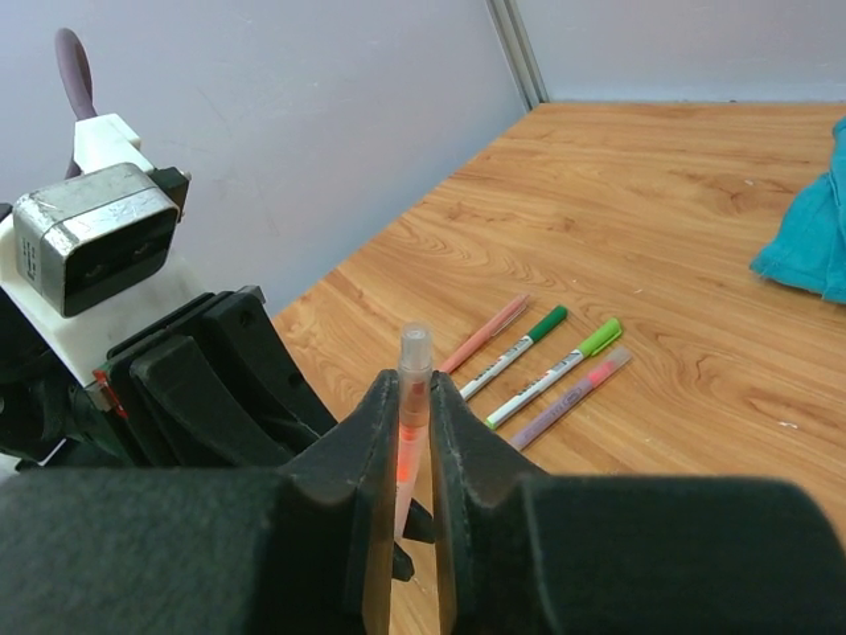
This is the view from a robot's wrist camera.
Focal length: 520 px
distance, fingertips to the orange highlighter pen @ column 415, row 347: 2.0 centimetres
